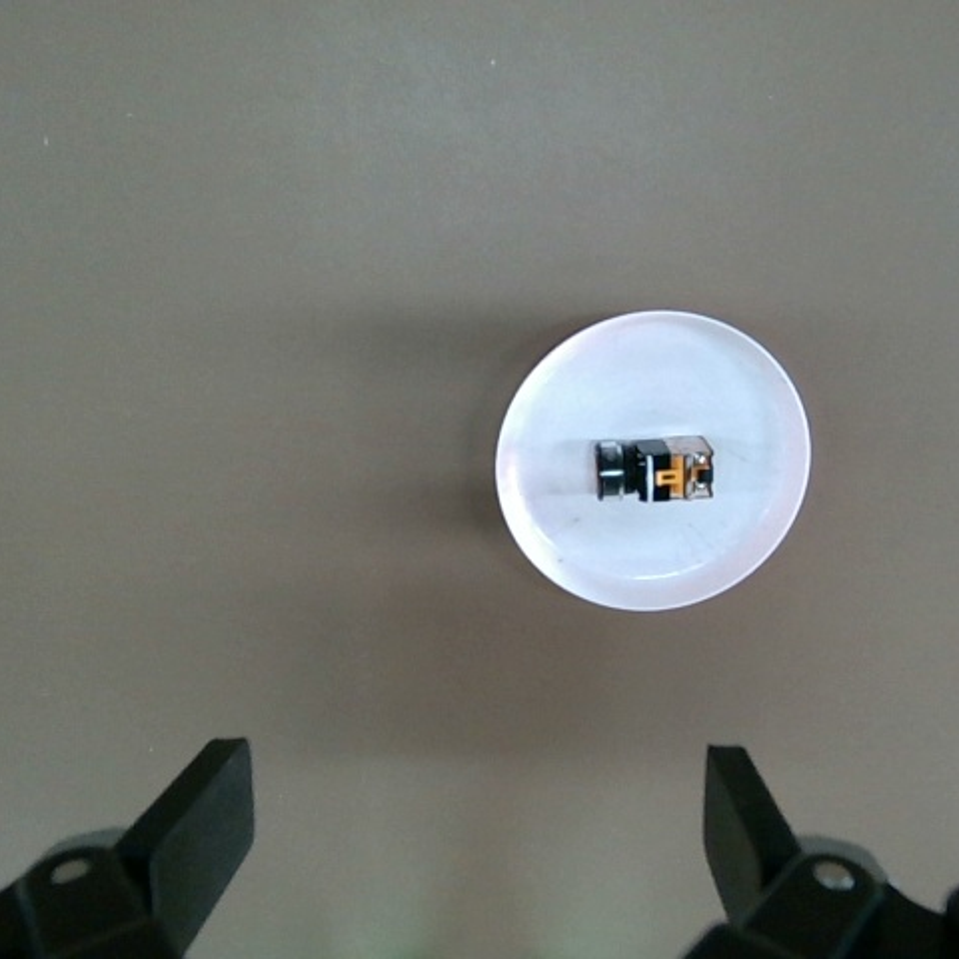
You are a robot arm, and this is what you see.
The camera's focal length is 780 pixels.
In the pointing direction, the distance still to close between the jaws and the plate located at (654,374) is 11.9 in.
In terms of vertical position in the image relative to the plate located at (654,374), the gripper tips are further down.
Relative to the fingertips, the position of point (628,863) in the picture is lower.
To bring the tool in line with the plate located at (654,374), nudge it right.
